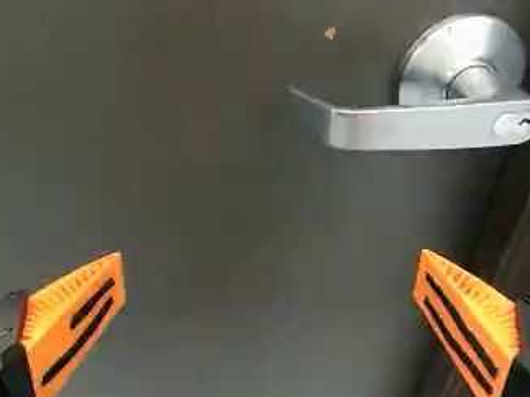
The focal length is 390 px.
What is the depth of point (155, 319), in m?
0.369
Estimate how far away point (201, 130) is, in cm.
27.5
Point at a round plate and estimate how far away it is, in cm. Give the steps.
Location: (460, 43)
Opposite edges: (400, 67), (523, 43)
Apparent size = sqrt((523 - 400)**2 + (67 - 43)**2) = 125 px
True size ~ 8.2 cm
Distance from the camera = focal length * true size / apparent size = 390 * 8.2 / 125 = 25.6 cm
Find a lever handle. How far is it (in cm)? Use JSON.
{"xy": [463, 100], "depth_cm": 21.2}
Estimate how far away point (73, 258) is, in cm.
32.4
